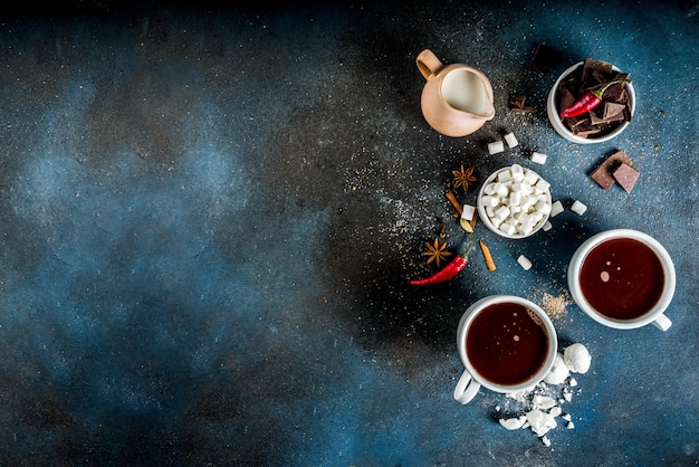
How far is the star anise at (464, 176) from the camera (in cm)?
96.0
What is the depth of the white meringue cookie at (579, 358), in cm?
95.0
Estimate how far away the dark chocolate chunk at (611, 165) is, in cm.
95.8
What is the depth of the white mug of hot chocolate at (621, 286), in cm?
92.6
